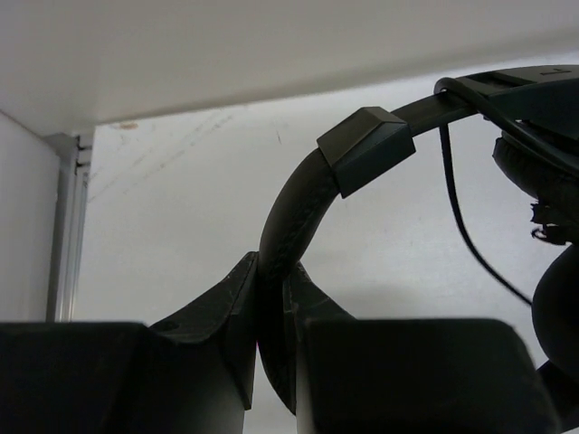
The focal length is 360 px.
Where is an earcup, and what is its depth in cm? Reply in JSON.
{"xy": [554, 187], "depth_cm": 11.1}
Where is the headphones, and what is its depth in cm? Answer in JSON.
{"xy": [531, 103], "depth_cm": 10.8}
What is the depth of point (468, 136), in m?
0.46
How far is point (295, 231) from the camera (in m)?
0.11
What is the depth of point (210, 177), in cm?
49.7
